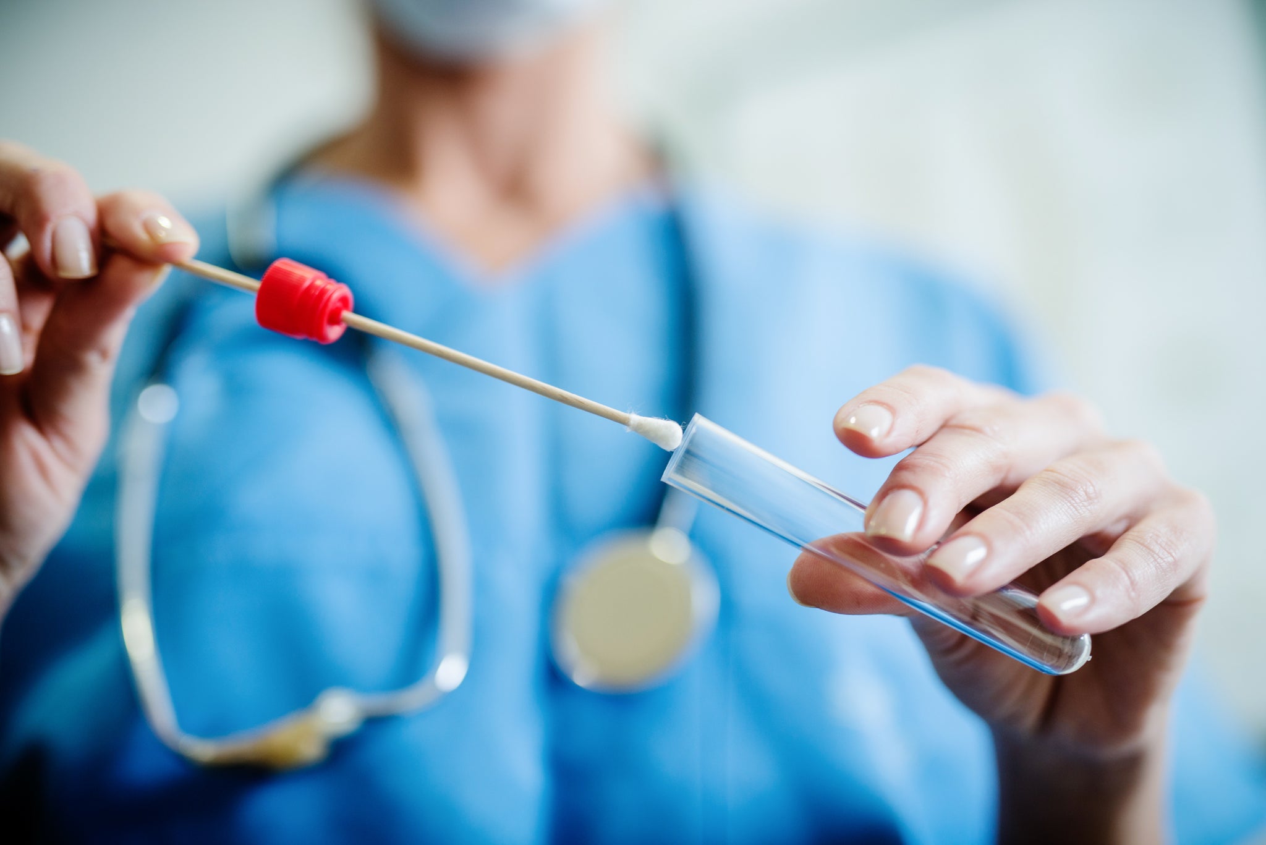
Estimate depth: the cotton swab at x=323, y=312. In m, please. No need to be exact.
Approximately 0.16 m.
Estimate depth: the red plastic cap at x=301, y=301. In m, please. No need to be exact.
Approximately 0.16 m.
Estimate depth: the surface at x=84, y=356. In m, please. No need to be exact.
Approximately 0.21 m.
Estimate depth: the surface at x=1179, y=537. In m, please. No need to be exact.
Approximately 0.17 m.
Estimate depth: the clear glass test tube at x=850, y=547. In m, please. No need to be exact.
Approximately 0.17 m.
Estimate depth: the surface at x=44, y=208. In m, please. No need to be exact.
Approximately 0.18 m.
